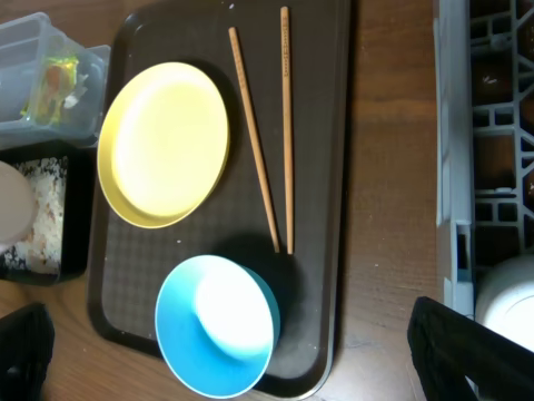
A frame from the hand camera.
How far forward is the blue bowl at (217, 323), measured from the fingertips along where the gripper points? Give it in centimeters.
19.8
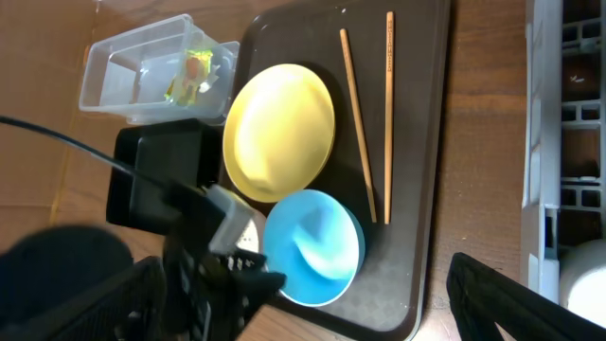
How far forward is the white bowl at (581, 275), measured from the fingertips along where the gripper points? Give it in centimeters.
5.9
